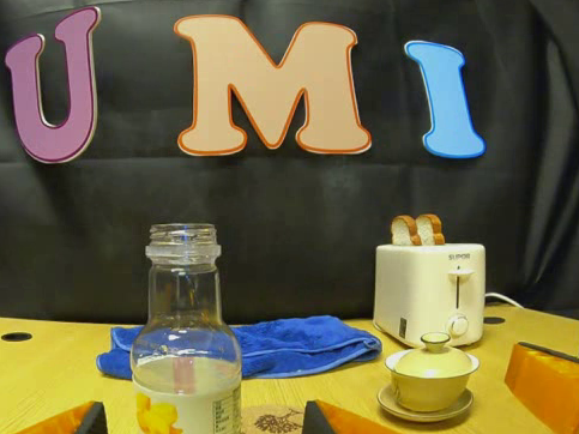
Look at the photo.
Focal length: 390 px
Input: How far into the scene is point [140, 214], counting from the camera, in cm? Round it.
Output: 67
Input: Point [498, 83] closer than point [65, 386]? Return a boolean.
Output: false
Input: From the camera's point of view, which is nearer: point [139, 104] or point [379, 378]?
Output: point [379, 378]
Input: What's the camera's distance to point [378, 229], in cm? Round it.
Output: 77
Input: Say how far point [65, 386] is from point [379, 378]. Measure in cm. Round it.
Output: 40
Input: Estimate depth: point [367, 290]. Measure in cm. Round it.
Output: 77
